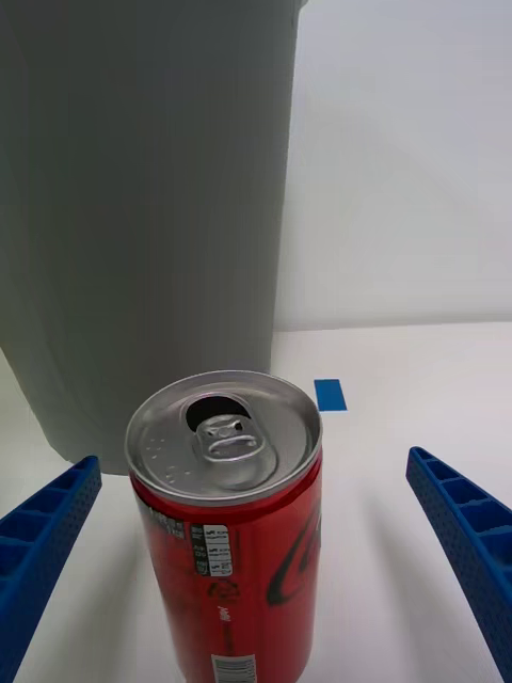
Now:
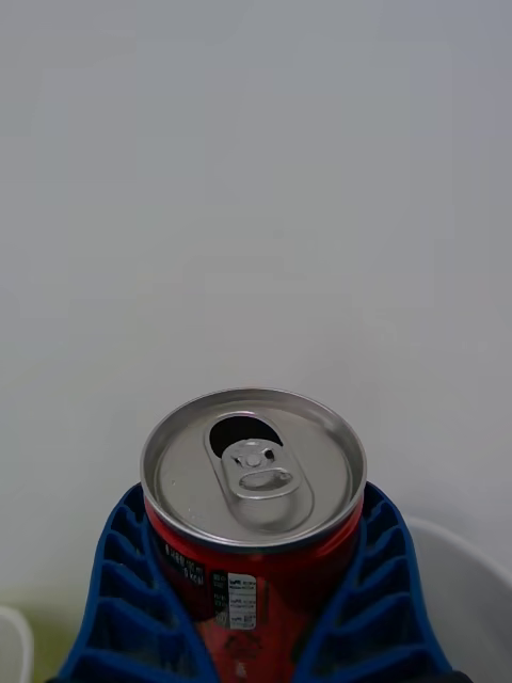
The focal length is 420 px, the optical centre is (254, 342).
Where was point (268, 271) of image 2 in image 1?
out of view
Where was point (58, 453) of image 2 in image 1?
out of view
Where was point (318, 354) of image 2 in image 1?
out of view
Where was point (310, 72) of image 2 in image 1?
out of view
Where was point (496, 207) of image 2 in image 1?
out of view
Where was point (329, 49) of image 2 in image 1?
out of view
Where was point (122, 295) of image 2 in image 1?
out of view
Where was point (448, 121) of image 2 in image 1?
out of view
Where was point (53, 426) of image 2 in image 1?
out of view
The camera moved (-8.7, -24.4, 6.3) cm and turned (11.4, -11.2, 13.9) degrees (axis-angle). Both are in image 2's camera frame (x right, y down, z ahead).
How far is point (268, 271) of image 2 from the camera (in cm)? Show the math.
Same point in image 1: out of view, so can't triangulate
Estimated depth ≈ 23.7 cm
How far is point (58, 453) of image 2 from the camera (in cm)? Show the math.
Same point in image 1: out of view, so can't triangulate
Estimated depth ≈ 26.6 cm
